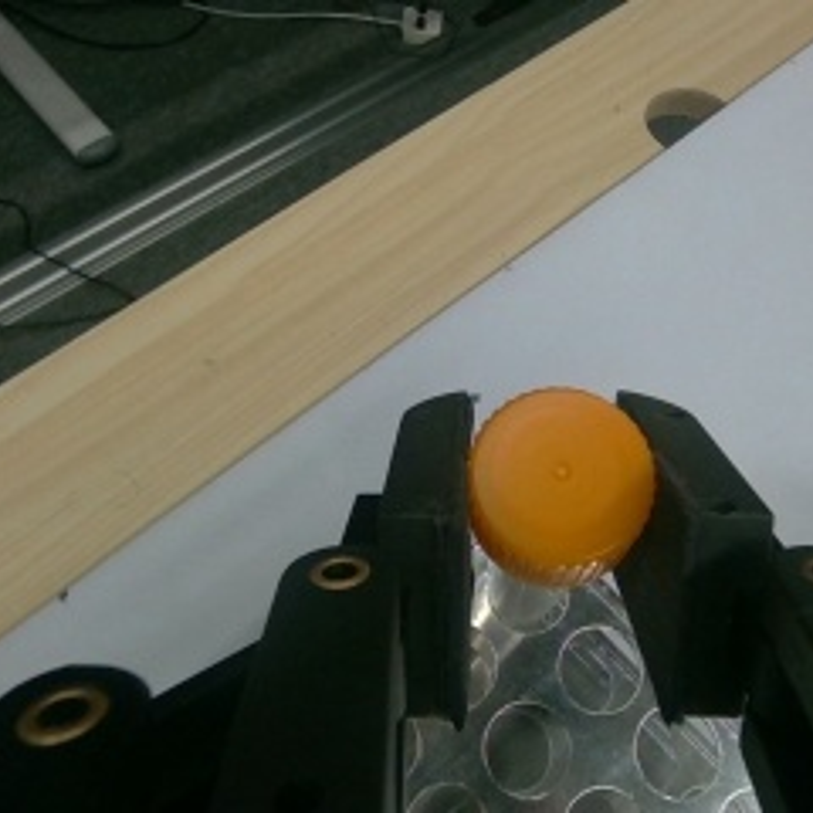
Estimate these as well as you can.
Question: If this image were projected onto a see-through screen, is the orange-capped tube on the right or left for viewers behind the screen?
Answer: Left.

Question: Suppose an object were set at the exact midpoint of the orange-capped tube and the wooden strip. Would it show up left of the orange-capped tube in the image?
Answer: Yes.

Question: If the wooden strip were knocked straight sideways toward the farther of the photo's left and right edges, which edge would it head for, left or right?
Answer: Right.

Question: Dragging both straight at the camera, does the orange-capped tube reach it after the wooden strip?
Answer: No.

